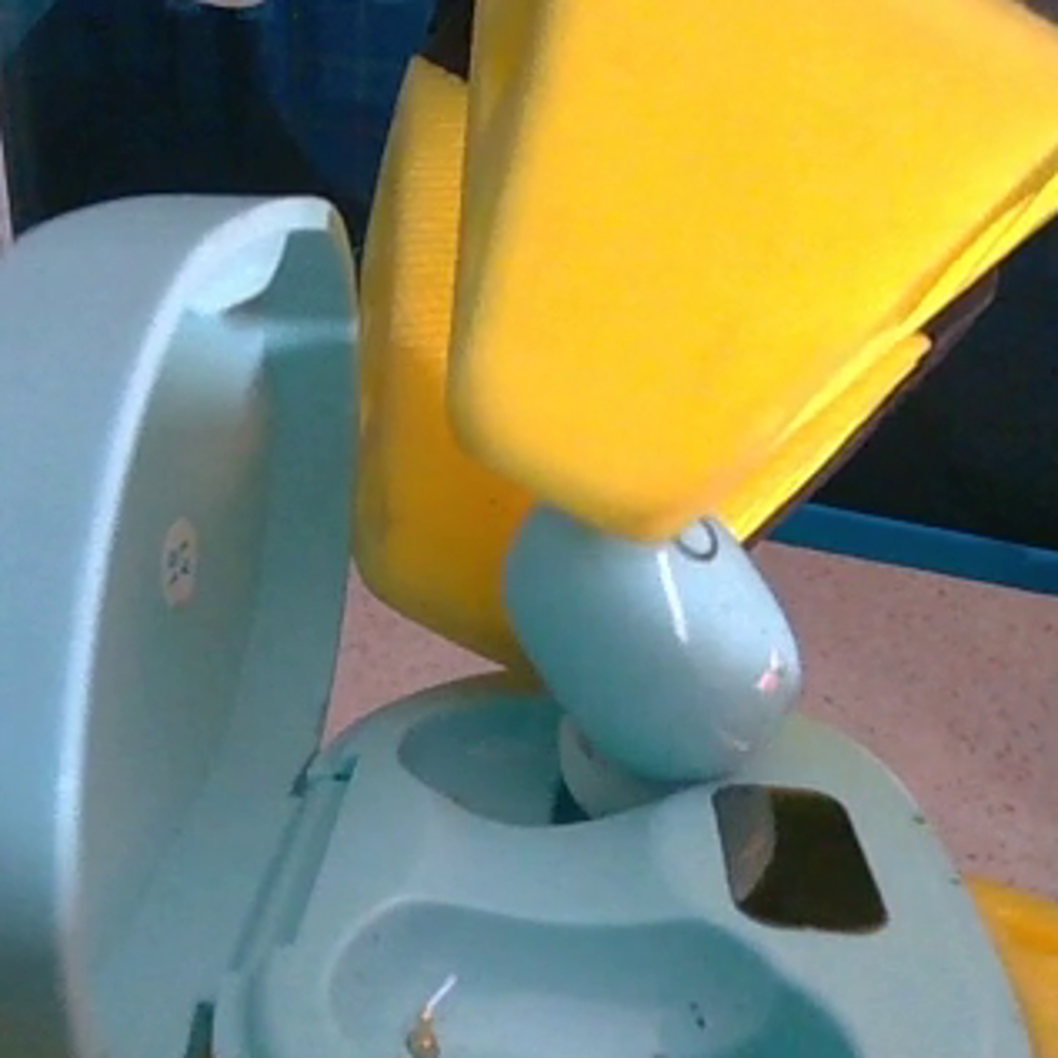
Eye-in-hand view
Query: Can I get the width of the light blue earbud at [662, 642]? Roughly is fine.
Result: approximately 14 mm
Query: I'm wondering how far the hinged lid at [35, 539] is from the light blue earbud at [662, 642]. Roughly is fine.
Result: approximately 37 mm
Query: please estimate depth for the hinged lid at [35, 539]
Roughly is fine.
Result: approximately 45 mm
